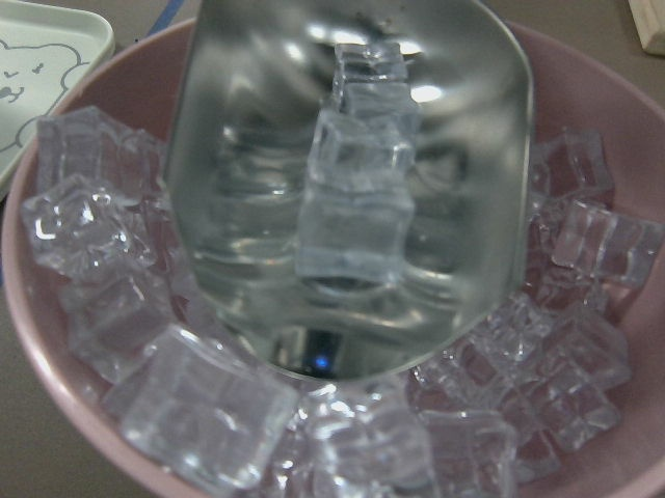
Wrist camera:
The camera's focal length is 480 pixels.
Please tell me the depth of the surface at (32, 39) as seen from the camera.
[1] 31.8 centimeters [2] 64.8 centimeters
1
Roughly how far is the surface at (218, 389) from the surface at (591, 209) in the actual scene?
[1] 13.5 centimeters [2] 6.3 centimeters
1
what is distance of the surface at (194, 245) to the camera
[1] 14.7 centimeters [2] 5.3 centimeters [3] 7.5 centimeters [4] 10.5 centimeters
1
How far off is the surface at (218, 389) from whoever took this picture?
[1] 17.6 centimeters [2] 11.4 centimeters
2
